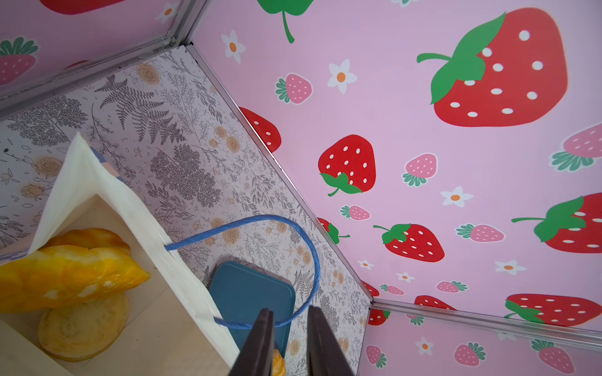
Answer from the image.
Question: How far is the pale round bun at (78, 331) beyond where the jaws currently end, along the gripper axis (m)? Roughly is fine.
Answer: Roughly 0.10 metres ahead of the tips.

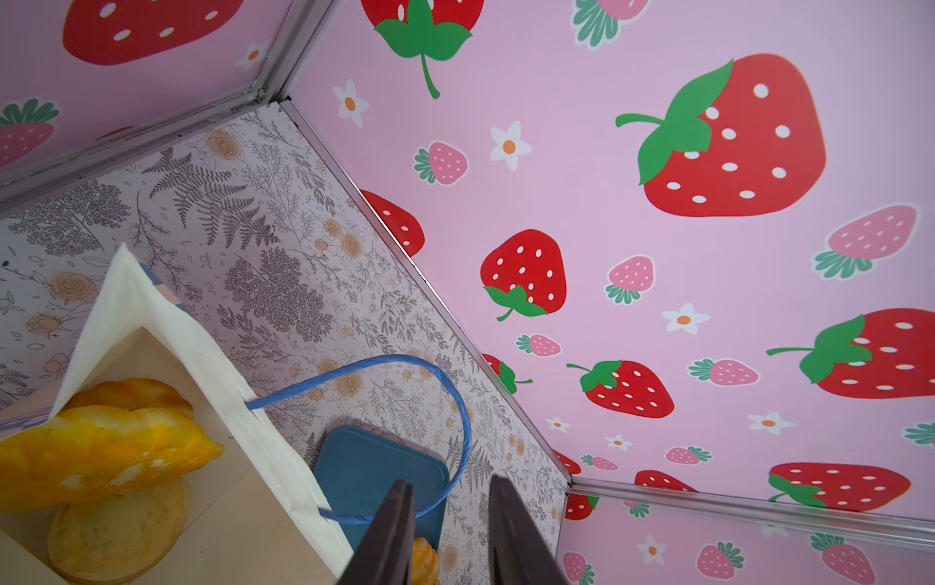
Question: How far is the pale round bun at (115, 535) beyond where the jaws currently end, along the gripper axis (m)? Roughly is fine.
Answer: Roughly 0.10 metres ahead of the tips.

